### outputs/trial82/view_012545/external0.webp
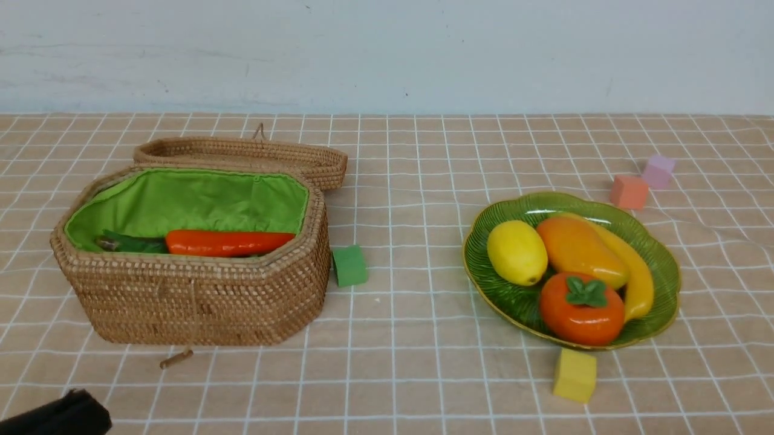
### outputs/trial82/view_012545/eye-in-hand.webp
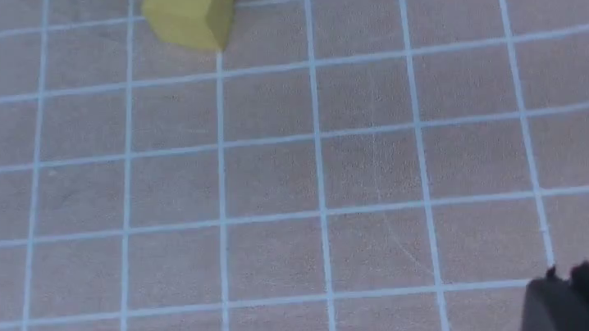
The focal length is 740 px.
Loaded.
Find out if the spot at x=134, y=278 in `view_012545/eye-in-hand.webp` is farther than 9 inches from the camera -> yes
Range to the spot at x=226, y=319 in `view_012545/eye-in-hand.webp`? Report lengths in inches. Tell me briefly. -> Roughly 13.3 inches from the viewpoint.
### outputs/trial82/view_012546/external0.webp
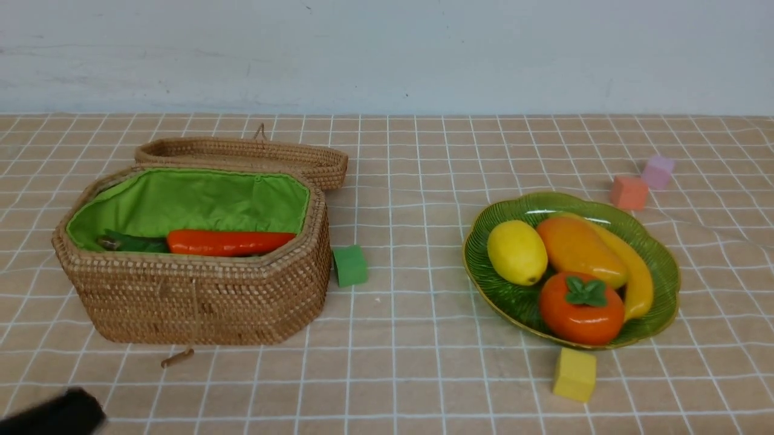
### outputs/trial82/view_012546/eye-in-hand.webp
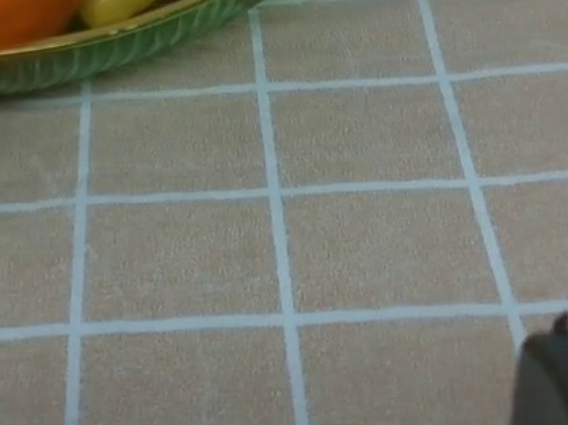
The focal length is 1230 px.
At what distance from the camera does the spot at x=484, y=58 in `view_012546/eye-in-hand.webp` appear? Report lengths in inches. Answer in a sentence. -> I'd estimate 13.5 inches.
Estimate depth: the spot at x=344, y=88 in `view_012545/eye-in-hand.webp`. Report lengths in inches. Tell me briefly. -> Looks like 14.5 inches.
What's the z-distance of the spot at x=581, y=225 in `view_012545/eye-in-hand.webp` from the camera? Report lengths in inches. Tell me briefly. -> About 12.9 inches.
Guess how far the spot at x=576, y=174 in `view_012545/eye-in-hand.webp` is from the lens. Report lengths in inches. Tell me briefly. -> Approximately 13.2 inches.
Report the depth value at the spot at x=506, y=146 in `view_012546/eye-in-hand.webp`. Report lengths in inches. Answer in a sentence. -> It's 12.6 inches away.
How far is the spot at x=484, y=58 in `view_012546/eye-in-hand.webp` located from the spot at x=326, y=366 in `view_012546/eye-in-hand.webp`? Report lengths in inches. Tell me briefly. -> 4.5 inches or so.
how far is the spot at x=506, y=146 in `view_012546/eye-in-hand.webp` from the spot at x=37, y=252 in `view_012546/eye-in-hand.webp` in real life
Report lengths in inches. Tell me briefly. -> Best guess: 4.7 inches.
